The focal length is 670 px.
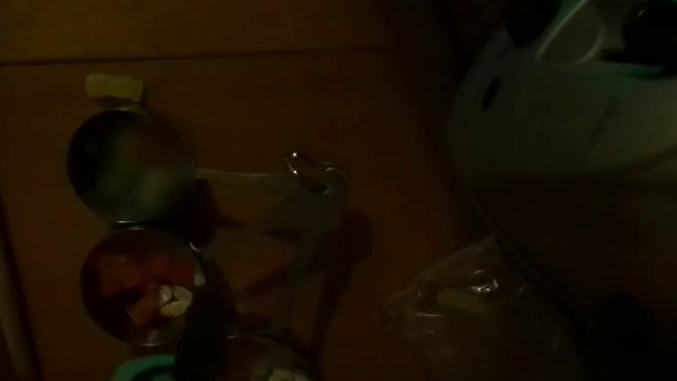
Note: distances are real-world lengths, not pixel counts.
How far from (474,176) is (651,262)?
3.87 inches

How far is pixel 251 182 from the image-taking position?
1.246 feet

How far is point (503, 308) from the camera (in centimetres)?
39.5

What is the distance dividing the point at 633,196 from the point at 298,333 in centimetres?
23.2

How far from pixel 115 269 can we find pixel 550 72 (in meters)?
0.245

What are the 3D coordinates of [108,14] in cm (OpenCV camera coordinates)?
(-12.4, -9.5, 35.9)

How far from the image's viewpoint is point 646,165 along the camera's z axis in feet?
0.750

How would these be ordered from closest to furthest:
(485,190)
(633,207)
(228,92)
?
(633,207) → (485,190) → (228,92)

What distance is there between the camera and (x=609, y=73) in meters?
0.253

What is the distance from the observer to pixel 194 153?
1.247 ft

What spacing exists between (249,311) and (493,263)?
14.6cm

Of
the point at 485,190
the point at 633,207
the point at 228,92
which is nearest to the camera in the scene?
the point at 633,207

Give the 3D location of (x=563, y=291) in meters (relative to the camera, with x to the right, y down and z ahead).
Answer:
(0.117, 0.053, 0.360)

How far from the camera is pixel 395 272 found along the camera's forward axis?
40.6cm

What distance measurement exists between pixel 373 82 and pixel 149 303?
182mm

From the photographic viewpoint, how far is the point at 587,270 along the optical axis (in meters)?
0.330

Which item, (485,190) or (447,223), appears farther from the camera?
(447,223)

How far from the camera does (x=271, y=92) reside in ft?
1.230

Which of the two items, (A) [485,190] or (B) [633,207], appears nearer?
(B) [633,207]

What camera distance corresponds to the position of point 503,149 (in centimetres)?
29.8

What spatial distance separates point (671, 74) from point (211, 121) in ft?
0.758

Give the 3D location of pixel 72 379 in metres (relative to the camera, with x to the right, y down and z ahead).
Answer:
(-0.171, 0.121, 0.414)

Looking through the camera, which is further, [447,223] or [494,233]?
[447,223]
